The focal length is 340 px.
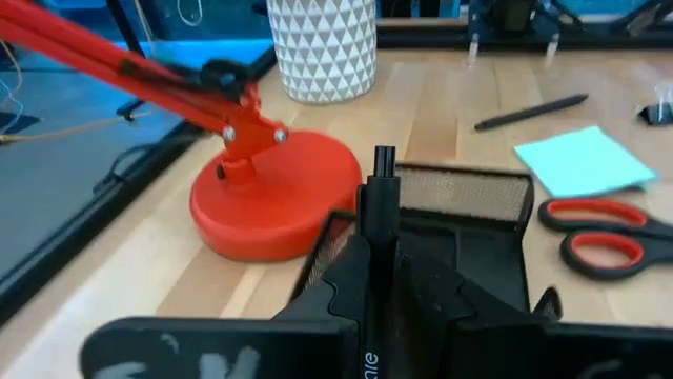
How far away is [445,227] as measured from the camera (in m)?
0.26

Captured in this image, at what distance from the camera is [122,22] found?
238.4 centimetres

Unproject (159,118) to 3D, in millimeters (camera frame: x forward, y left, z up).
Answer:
(2419, 1288, 535)

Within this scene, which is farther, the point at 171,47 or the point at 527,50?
the point at 171,47

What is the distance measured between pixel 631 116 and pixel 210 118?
41.2cm

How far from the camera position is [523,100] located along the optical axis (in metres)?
0.40

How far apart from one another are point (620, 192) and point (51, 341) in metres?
0.43

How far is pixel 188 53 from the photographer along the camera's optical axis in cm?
309.8

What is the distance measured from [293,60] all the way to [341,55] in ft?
0.19

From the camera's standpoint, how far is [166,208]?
0.31 meters

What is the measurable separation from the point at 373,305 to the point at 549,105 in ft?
1.22

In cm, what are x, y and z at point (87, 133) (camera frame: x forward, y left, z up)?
(234.2, 175.0, 41.8)

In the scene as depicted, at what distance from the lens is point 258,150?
0.26 m

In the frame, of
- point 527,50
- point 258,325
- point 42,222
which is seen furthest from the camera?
point 42,222

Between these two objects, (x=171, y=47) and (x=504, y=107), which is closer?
(x=504, y=107)

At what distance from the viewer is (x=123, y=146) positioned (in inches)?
85.02

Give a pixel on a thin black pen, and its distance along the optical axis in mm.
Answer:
[380,200], 102 mm

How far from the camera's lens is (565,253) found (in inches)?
8.95
